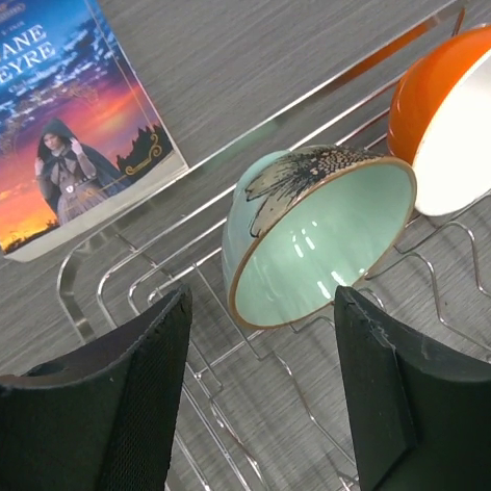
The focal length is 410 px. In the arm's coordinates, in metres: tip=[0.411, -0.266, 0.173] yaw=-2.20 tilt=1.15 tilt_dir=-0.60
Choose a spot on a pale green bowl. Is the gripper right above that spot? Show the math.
Pale green bowl: at (318, 212)
Where the gripper would land: (276, 318)
Error right in the picture ≈ 0.025 m
Error up in the picture ≈ 0.059 m
Picture right, in the arm's axes = (cos(yaw), sin(yaw)) = (cos(-2.20), sin(-2.20)) = (-0.589, -0.808)
Picture up, in the arm's axes = (-sin(yaw), cos(yaw)) = (0.808, -0.589)
Move = error right * picture right + error up * picture up = 0.025 * (-0.589, -0.808) + 0.059 * (0.808, -0.589) = (0.033, -0.055) m
Target = tip + move = (0.411, -0.266) + (0.033, -0.055) = (0.444, -0.321) m
Length of the move = sqrt(0.033^2 + (-0.055)^2) = 0.064 m
Lined up (within 0.02 m)? 0.064 >= 0.02, so no
